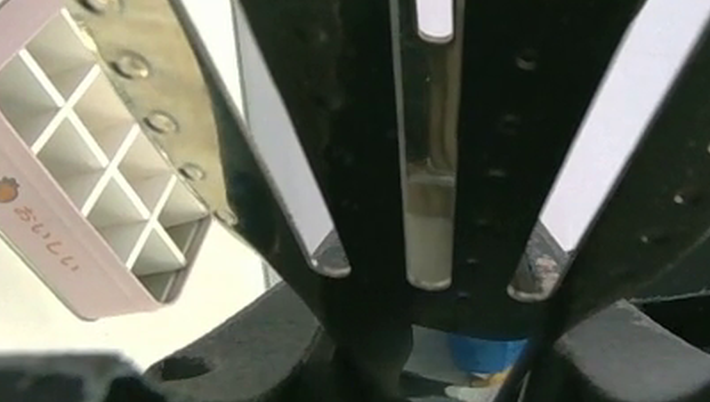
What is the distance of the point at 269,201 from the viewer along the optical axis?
80 mm

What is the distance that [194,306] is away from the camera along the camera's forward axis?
0.628m

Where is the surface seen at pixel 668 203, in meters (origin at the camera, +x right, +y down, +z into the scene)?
(0.030, 0.000, 0.071)

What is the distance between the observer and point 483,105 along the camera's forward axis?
64 millimetres

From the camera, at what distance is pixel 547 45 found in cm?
5.8

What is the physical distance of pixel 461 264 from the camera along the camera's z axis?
0.270 feet

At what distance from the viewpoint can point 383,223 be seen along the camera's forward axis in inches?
3.12

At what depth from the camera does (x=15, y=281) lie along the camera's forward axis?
0.471m

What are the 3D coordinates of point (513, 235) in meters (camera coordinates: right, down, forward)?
(0.016, 0.003, 0.077)

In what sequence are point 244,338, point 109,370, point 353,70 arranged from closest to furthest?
point 109,370 < point 353,70 < point 244,338

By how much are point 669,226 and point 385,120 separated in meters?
0.031

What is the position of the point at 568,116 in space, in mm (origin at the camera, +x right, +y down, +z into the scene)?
(18, -7, 63)

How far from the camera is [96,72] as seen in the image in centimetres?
48.2

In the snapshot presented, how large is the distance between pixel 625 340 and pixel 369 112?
38mm

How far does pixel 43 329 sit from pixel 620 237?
0.463m

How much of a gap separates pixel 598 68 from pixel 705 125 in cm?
1.2

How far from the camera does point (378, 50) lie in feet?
0.204

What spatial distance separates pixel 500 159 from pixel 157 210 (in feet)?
1.518

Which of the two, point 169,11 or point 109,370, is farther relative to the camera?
point 169,11

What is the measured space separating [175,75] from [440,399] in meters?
0.058

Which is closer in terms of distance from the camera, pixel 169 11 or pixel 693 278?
pixel 169 11

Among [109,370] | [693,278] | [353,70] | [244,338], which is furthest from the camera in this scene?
[693,278]

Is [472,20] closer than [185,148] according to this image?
Yes
